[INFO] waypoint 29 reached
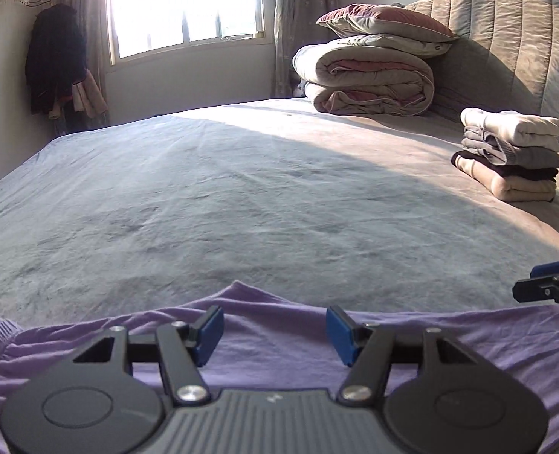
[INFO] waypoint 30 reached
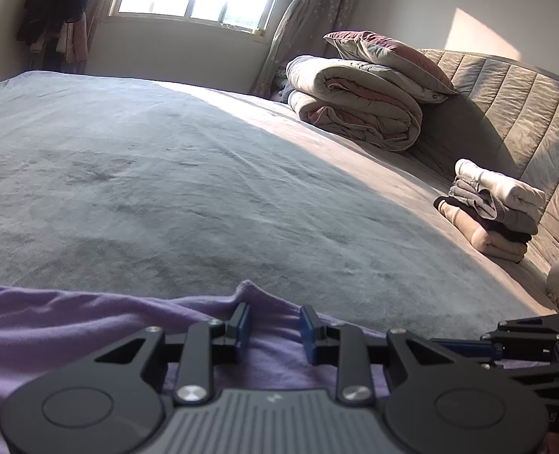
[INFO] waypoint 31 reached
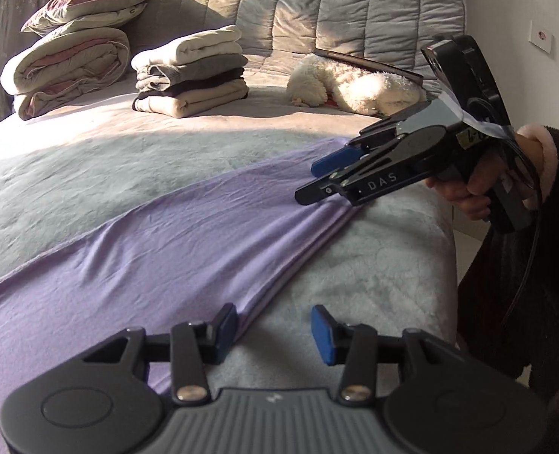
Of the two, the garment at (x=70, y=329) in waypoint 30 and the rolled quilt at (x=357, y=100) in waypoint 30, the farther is the rolled quilt.
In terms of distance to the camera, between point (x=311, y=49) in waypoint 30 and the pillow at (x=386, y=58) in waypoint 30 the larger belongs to point (x=311, y=49) in waypoint 30.
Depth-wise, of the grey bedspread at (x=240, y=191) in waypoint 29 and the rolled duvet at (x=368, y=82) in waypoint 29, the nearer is the grey bedspread.
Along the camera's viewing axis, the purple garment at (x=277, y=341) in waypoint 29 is 0.18 m out.
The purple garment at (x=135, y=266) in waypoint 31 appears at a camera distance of 0.18 m.
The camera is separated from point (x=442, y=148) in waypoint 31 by 0.15 m.
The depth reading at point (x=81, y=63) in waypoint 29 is 1.52 m.
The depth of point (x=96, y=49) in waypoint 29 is 1.67 m.
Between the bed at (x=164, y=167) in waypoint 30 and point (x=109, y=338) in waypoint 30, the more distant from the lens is the bed at (x=164, y=167) in waypoint 30.
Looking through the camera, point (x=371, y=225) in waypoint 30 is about 0.33 m away.
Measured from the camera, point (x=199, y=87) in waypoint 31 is 0.46 m away.
